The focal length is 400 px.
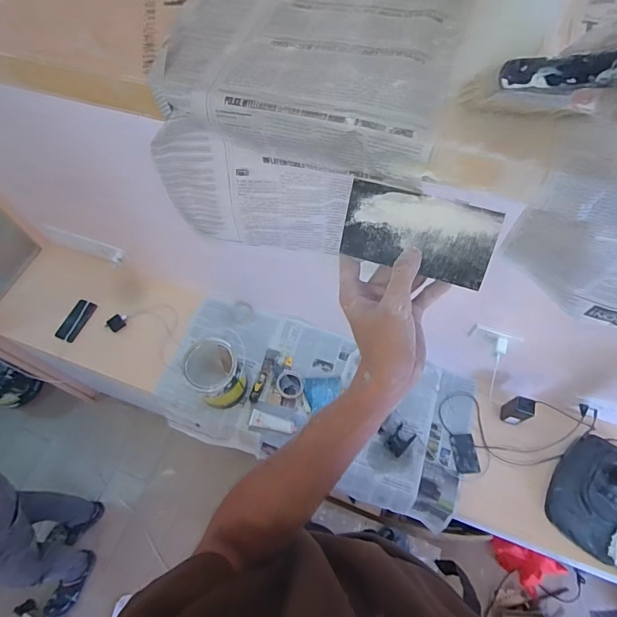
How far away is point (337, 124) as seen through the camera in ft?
1.130

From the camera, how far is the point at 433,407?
131.2 centimetres

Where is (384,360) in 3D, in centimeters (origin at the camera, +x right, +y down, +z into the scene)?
(6.1, 4.2, 31.9)

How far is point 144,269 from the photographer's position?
1.535 metres

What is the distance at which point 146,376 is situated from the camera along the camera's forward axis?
1.619 metres

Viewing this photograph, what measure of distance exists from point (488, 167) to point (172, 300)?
1.401 m

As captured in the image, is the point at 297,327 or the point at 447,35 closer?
the point at 447,35

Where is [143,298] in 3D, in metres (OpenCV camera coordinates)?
(-0.644, -0.039, 1.564)

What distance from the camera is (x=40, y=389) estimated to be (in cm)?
228.0

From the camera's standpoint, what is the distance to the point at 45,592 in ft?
5.866

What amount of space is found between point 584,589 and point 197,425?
176.4 centimetres

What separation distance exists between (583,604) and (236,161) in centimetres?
224.2

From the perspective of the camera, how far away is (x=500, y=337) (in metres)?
1.066

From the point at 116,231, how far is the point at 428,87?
1412 mm

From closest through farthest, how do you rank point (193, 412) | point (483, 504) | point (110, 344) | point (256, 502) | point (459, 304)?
point (256, 502)
point (459, 304)
point (483, 504)
point (193, 412)
point (110, 344)

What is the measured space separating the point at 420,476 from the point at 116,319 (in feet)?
3.918

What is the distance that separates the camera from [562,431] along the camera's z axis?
3.971 feet

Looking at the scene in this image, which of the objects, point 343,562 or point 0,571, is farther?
point 0,571

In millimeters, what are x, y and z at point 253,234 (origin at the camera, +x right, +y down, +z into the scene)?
(-66, -90, 488)

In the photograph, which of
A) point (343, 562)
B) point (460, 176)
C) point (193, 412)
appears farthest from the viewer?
point (193, 412)

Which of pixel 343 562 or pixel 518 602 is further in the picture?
pixel 518 602

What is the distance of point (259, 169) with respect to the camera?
1.428 ft

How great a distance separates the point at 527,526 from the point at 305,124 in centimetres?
136.3
